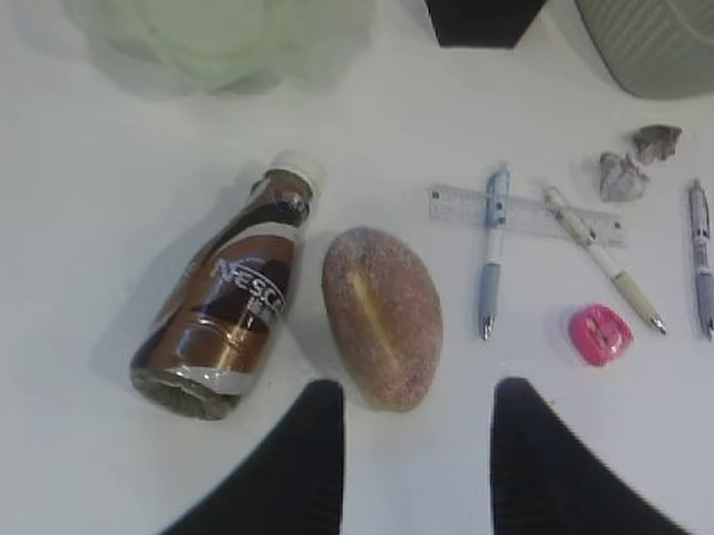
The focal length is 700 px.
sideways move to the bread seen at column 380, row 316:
Left: 1.8 centimetres
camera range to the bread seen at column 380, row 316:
38.4 centimetres
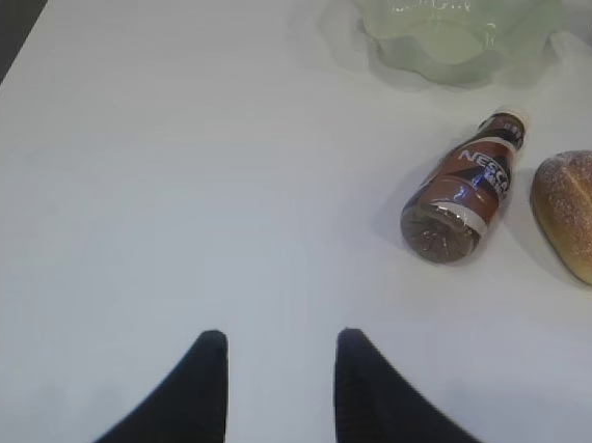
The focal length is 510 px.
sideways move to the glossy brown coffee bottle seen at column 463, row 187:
Right: 13.3 centimetres
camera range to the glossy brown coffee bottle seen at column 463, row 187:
36.6 centimetres
